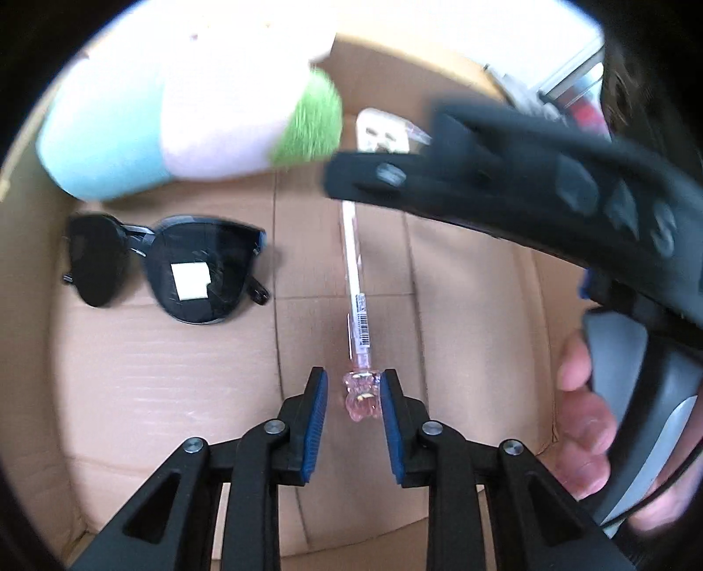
pixel (327,210) depth value (inches) = 7
pixel (425,275) depth value (inches) = 8
pixel (325,474) depth value (inches) = 5
pixel (539,384) depth value (inches) = 9
pixel (142,311) depth value (inches) = 5
pixel (180,477) depth value (inches) = 2
